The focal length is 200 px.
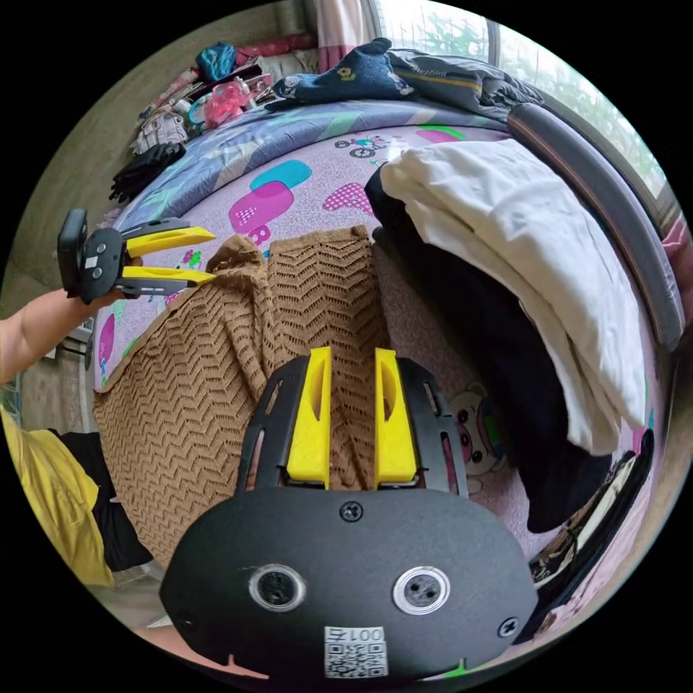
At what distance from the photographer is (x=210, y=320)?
0.851ft

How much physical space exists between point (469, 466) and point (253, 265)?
39.4 cm

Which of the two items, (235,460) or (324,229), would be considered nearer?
(235,460)

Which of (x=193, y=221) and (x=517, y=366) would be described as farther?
(x=193, y=221)

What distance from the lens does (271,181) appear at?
33.6 cm

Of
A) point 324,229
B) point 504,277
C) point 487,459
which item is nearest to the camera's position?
point 504,277

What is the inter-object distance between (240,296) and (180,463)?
26.5 cm

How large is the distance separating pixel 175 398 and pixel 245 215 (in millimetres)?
351

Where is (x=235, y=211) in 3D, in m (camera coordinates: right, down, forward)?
(-0.235, -0.293, 0.326)

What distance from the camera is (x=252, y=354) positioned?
231 millimetres

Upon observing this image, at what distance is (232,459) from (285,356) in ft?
0.49

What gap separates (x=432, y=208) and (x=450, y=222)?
1.9 cm

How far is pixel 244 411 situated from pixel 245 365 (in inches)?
2.21

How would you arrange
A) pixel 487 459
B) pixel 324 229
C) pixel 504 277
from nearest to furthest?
pixel 504 277 → pixel 487 459 → pixel 324 229

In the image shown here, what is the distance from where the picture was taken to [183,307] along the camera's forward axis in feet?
0.90

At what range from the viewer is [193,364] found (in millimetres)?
246

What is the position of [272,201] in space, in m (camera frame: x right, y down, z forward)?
(-0.147, -0.292, 0.315)

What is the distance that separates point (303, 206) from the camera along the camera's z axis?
0.983 feet

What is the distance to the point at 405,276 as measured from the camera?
0.24 metres

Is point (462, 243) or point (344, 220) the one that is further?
point (344, 220)

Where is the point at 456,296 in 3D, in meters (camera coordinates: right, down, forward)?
(0.090, -0.047, 0.151)

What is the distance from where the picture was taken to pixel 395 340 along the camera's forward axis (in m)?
0.23

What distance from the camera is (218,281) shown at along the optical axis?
26.8 centimetres
